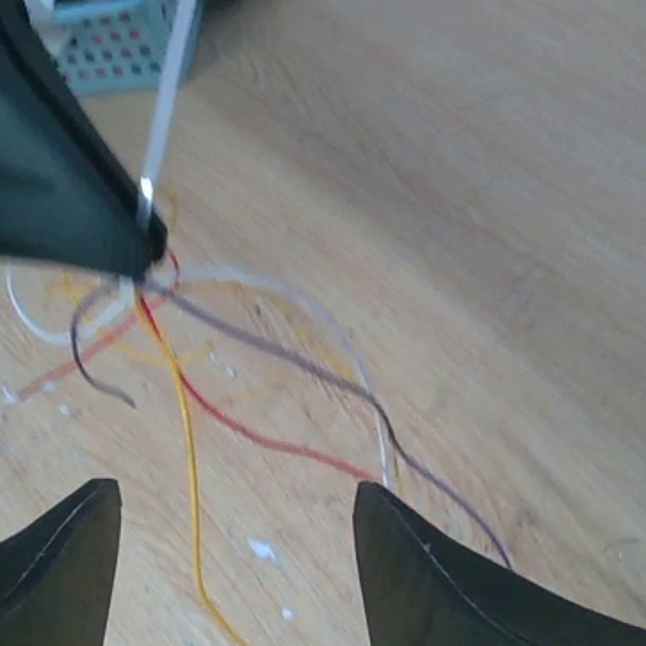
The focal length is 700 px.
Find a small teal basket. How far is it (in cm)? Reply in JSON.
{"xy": [120, 34], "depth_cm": 46.3}
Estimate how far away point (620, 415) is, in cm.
33.3
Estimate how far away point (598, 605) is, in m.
0.308
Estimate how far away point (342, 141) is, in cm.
44.2
